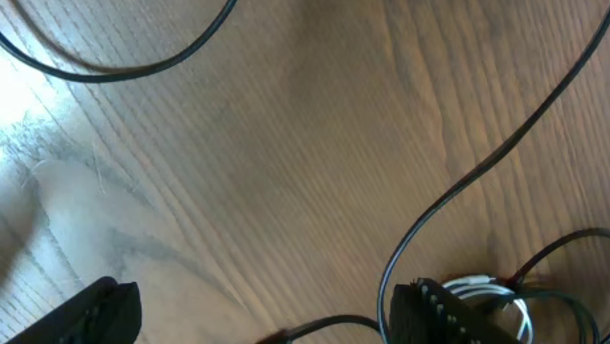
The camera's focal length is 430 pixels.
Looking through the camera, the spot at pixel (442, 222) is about 341mm away.
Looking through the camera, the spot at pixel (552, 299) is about 404mm away.
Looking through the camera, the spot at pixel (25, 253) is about 263mm away.
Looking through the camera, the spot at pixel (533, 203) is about 357mm away.
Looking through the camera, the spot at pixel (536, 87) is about 320mm away.
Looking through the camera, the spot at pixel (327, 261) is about 326mm away.
